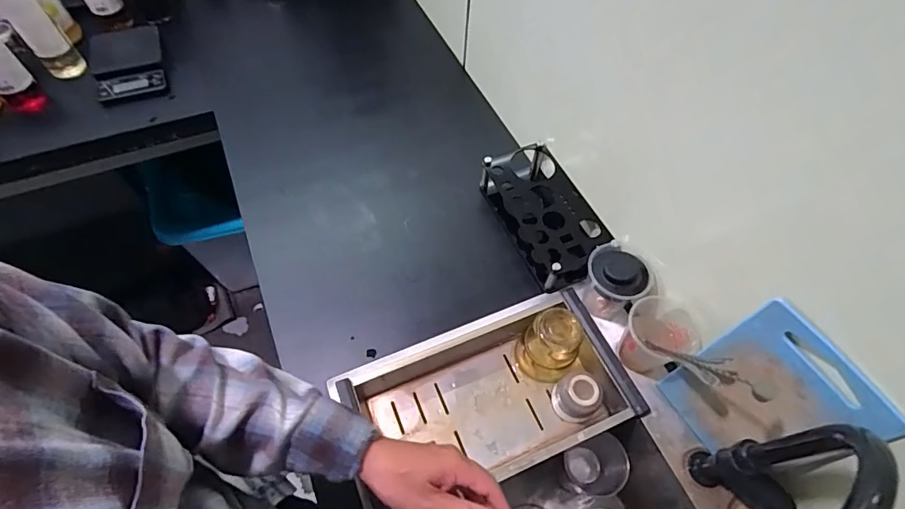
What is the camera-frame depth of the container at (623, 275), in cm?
68.5
